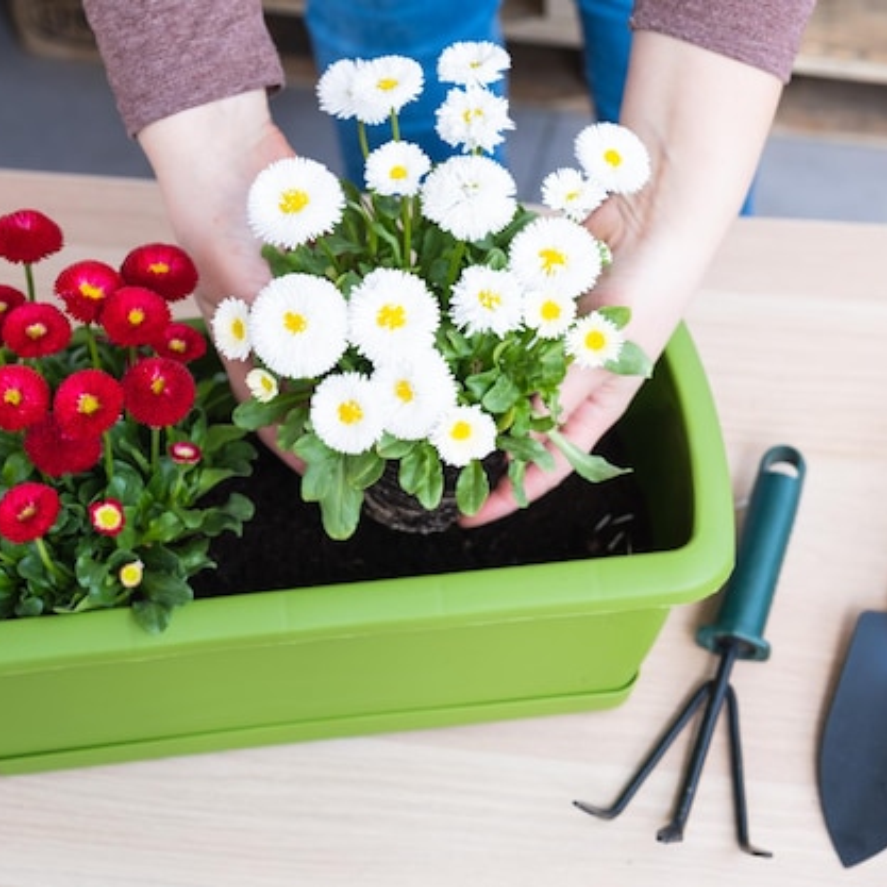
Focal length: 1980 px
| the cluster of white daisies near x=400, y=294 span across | 165 mm |
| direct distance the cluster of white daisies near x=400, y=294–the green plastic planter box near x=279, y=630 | 149 mm |
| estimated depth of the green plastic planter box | 806 mm |
